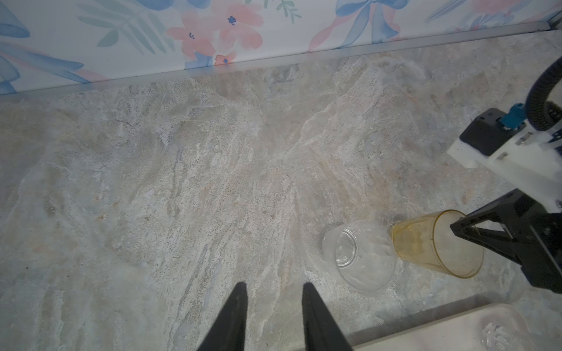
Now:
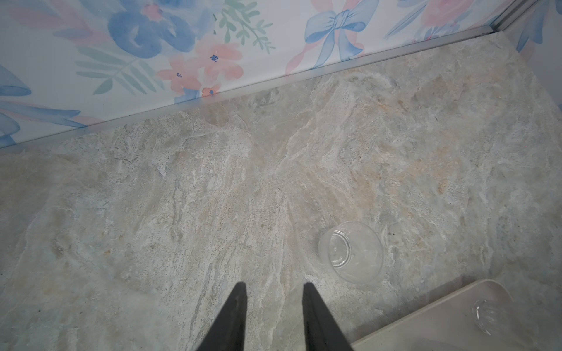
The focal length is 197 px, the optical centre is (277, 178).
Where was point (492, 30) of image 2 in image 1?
[549, 27]
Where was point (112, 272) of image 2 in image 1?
[103, 239]
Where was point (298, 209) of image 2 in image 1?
[305, 199]
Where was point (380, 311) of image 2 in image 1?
[381, 320]
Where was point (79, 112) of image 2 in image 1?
[82, 66]
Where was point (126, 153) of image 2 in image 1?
[129, 116]
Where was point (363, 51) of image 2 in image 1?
[398, 34]
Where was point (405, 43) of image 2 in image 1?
[447, 31]
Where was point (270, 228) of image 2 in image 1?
[272, 216]
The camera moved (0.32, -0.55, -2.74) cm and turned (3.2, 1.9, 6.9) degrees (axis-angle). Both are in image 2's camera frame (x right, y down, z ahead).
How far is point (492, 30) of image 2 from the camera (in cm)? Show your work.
In image 1: (549, 27)
Lens distortion: small, but non-square pixels can throw off triangulation
Depth by eye ≈ 51.0 cm
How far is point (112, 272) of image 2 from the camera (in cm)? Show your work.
In image 1: (103, 239)
Lens distortion: small, but non-square pixels can throw off triangulation
Depth by eye ≈ 28.8 cm
